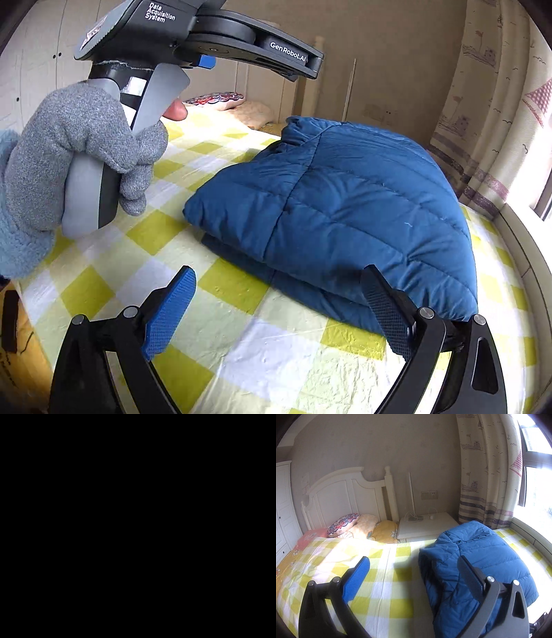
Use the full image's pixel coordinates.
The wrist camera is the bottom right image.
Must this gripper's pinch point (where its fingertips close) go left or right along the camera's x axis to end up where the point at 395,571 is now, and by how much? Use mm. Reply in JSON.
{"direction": "left", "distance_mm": 54}

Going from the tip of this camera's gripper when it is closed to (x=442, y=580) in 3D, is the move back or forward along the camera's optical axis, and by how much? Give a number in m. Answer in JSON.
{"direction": "forward", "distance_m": 0.036}

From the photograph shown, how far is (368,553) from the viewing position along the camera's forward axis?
0.398m

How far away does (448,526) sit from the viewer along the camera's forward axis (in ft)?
2.779

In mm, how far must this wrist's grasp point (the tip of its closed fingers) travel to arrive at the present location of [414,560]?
233

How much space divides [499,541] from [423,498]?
93.2cm

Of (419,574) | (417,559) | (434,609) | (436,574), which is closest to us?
(434,609)

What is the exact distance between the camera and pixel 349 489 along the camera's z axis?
93.6 centimetres

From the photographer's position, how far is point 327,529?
0.964 meters

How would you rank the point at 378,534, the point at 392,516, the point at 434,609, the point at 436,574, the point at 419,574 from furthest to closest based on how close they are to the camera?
the point at 392,516 → the point at 378,534 → the point at 419,574 → the point at 436,574 → the point at 434,609

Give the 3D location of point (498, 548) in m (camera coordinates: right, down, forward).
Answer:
(0.195, 0.049, 0.183)

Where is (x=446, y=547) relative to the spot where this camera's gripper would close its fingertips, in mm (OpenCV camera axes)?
(72, 9, 87)

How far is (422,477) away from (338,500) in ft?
3.187

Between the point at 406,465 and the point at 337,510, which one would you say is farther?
the point at 337,510

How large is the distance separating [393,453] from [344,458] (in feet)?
1.884

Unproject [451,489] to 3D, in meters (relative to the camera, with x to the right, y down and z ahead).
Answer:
(0.411, -0.400, 1.030)

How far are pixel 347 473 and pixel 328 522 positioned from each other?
70.9 centimetres

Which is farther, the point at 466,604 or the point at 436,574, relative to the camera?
the point at 436,574

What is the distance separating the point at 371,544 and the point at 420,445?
3.269ft

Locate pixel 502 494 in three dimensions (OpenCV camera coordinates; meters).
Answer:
(0.468, -0.171, 0.395)

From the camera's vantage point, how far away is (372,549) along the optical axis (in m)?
0.421

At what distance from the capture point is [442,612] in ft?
0.388

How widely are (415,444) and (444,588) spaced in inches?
44.90

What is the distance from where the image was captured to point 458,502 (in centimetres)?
109.3

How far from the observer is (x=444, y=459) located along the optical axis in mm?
888

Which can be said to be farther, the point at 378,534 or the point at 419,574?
the point at 378,534

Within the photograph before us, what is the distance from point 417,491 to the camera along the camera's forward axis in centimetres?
103.8
